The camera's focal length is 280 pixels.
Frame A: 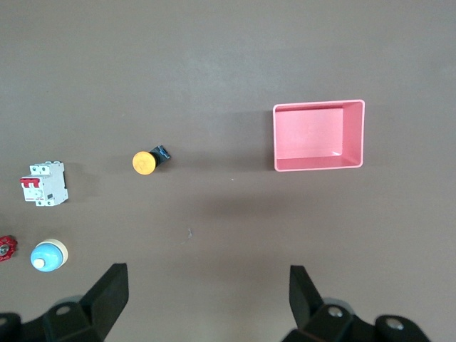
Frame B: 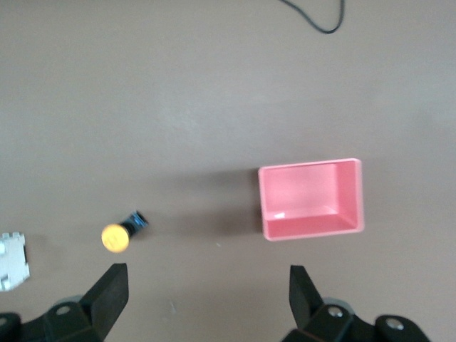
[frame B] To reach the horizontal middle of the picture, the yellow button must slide right.
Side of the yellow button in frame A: left.
